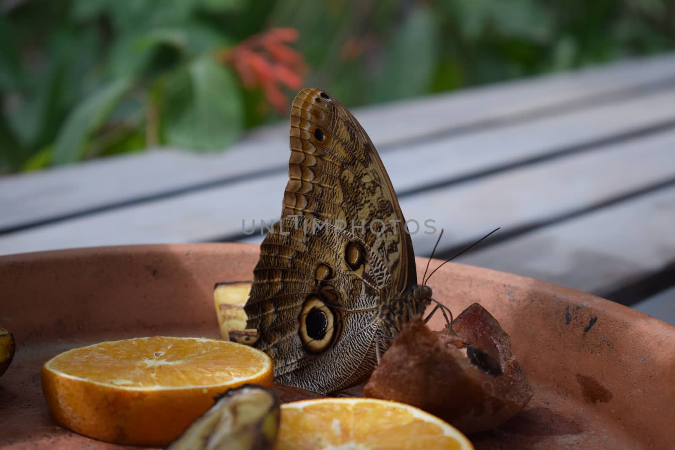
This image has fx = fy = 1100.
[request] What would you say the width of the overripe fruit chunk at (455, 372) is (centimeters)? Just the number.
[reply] 4.4
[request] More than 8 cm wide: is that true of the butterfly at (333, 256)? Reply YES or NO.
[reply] NO
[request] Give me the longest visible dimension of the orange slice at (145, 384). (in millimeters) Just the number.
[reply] 69
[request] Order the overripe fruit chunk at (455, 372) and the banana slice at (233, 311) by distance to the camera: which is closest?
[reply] overripe fruit chunk
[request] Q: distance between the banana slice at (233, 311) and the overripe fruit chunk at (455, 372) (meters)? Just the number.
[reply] 0.106
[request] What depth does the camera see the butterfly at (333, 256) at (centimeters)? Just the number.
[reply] 39.2
